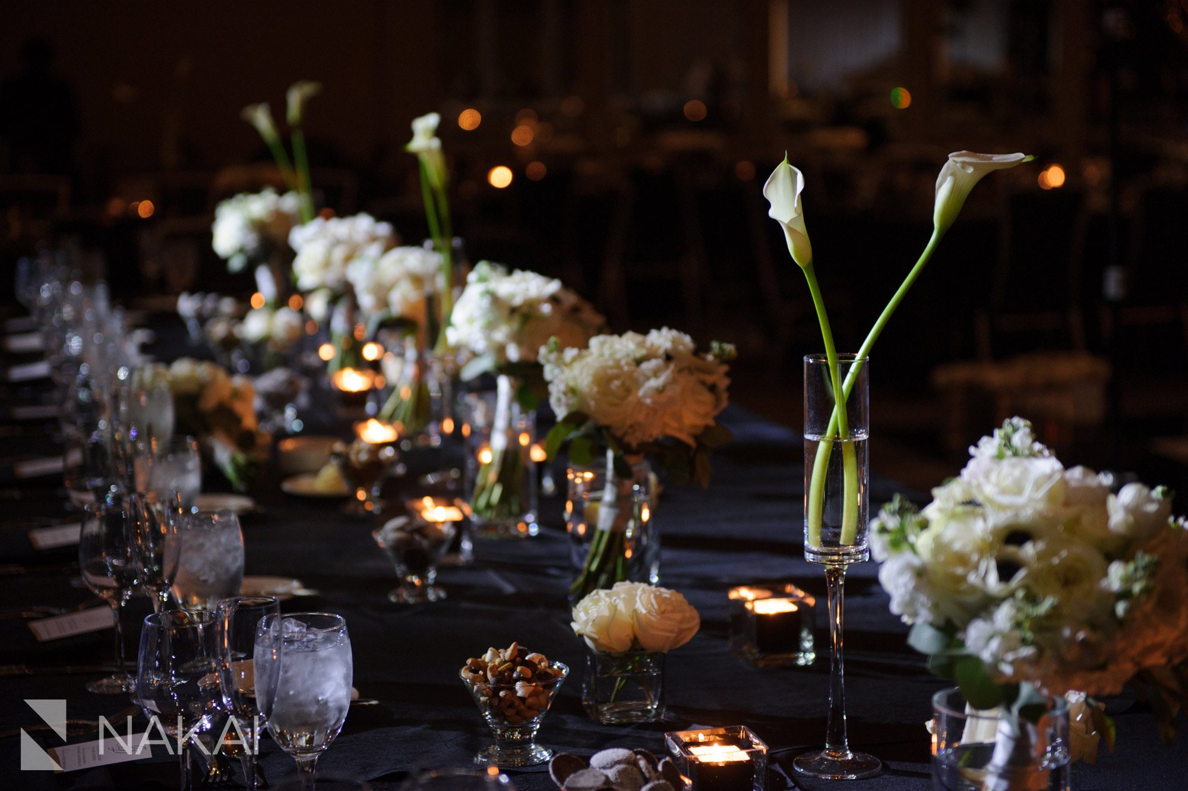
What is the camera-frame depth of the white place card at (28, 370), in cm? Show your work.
Edges: (6, 375), (50, 368)
True size across the view ≈ 12.3 cm
Size in pixels = √((50 - 6)² + (375 - 368)²) = 45 px
Focal length ≈ 1310 px
Distance = focal length × true size / size in pixels = 1310 × 12.3 / 45 = 358.1 cm
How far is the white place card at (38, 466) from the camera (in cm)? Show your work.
Edges: (12, 471), (63, 462)
True size across the view ≈ 10.0 cm
Size in pixels = √((63 - 12)² + (471 - 462)²) = 52 px
Distance = focal length × true size / size in pixels = 1310 × 10.0 / 52 = 251.9 cm
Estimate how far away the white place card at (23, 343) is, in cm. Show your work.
Edges: (3, 345), (43, 341)
True size across the view ≈ 12.5 cm
Size in pixels = √((43 - 3)² + (345 - 341)²) = 40 px
Distance = focal length × true size / size in pixels = 1310 × 12.5 / 40 = 409.4 cm
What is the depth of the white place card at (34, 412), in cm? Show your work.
Edges: (10, 413), (58, 411)
True size across the view ≈ 11.6 cm
Size in pixels = √((58 - 10)² + (413 - 411)²) = 48 px
Distance = focal length × true size / size in pixels = 1310 × 11.6 / 48 = 316.6 cm
